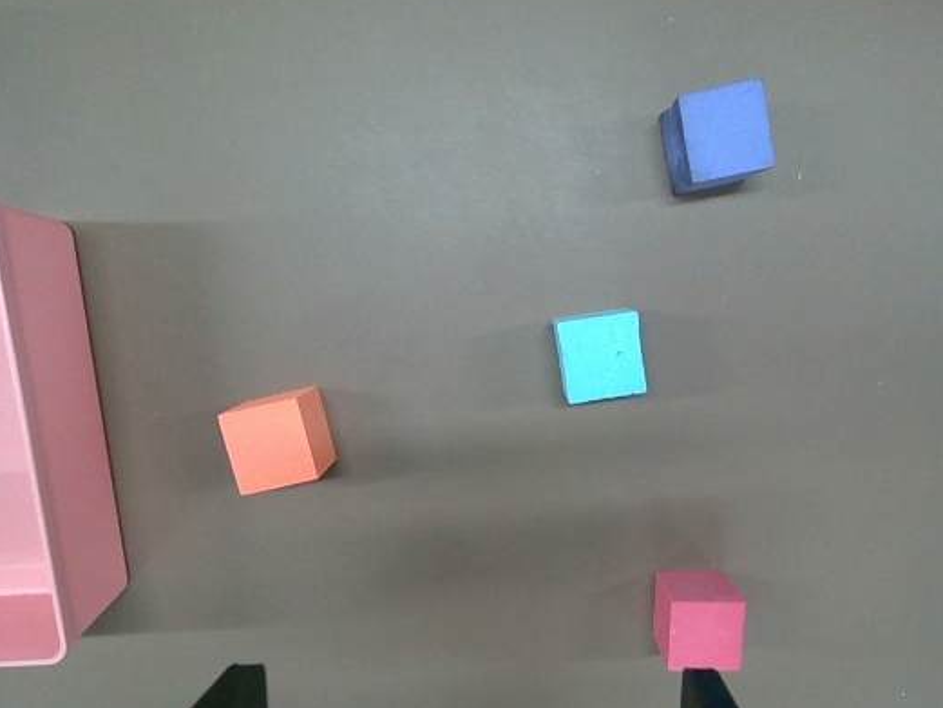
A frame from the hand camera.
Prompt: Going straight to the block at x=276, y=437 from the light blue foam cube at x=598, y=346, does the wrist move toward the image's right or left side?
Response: Left.

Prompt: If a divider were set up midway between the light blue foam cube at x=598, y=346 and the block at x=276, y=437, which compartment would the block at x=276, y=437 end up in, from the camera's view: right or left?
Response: Left.

